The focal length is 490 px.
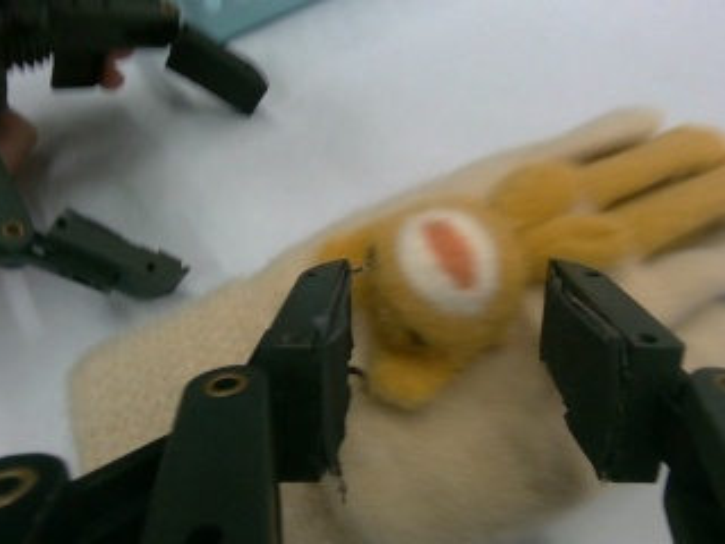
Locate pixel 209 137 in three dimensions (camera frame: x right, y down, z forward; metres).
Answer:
(-0.068, -0.061, 0.228)

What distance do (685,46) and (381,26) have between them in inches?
5.66

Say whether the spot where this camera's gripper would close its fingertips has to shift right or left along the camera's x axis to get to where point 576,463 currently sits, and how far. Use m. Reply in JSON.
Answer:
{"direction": "right", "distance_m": 0.024}

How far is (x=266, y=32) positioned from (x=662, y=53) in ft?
0.643

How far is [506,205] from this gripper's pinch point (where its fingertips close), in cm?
3.4

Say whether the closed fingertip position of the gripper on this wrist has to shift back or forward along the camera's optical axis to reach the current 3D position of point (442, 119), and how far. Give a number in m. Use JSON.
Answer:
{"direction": "forward", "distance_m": 0.097}

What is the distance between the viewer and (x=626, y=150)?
0.153 metres

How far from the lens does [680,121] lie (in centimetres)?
18.3

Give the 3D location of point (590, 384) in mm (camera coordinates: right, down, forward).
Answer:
(37, 18, 76)

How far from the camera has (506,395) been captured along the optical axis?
0.104 m

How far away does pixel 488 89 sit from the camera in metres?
0.213

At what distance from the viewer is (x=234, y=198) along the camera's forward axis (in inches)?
8.05

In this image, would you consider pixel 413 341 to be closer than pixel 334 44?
Yes

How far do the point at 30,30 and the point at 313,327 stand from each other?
165mm

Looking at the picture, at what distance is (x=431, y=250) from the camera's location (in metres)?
0.116

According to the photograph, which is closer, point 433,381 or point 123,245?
point 433,381

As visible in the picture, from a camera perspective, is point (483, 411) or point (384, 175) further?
point (384, 175)

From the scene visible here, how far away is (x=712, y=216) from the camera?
0.409 feet

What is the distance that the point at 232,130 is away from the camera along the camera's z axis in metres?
0.228

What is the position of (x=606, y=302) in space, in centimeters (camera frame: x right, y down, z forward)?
(4.1, 0.5, 7.9)

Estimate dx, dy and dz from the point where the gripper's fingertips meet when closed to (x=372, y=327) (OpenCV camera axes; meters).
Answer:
(-0.017, 0.006, 0.003)

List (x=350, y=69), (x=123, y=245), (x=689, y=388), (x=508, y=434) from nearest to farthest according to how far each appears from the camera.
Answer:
(x=689, y=388) → (x=508, y=434) → (x=123, y=245) → (x=350, y=69)

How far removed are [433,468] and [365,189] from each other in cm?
11.2

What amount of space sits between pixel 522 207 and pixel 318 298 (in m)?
0.065

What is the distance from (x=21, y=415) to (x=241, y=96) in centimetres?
14.7

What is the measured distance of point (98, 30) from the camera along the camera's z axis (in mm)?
193

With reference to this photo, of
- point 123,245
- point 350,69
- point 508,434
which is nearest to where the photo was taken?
point 508,434
